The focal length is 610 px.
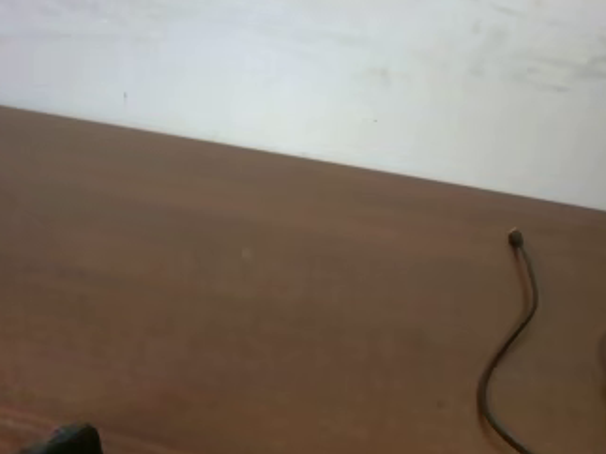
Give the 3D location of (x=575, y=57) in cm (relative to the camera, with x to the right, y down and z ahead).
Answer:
(24.9, -15.7, 52.9)

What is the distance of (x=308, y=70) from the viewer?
1.987 ft

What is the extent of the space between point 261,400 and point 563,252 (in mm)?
304

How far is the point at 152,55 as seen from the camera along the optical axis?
25.32 inches

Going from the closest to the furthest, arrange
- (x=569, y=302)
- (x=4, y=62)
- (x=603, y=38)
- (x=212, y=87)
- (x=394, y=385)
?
(x=394, y=385) < (x=569, y=302) < (x=603, y=38) < (x=212, y=87) < (x=4, y=62)

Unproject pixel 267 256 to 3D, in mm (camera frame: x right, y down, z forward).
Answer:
(-25, 22, 469)

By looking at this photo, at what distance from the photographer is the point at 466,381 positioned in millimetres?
356

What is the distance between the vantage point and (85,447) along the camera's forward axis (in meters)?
0.10

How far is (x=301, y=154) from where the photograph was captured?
650 millimetres

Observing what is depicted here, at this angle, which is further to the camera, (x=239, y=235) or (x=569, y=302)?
(x=239, y=235)

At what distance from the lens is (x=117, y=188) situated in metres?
0.55

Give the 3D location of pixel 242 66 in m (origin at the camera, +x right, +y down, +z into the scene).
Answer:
(-0.056, -0.159, 0.623)

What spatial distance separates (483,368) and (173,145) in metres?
0.41

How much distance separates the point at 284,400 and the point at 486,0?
396 mm

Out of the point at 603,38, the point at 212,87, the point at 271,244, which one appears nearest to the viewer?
the point at 271,244

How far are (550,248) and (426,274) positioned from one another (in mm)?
131

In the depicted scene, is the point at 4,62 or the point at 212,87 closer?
the point at 212,87

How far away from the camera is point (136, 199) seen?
53.7cm

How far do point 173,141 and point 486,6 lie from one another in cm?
34.0

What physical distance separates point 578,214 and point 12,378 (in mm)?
486

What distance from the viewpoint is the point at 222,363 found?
36.4 cm

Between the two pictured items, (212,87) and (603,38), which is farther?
(212,87)

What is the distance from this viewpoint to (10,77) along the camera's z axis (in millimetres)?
698
